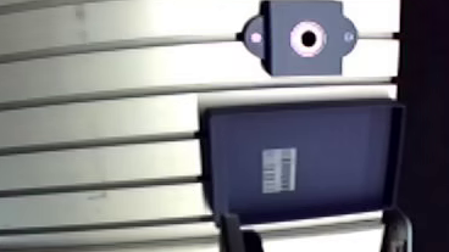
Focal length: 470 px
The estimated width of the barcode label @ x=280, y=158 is 3.7 centimetres.
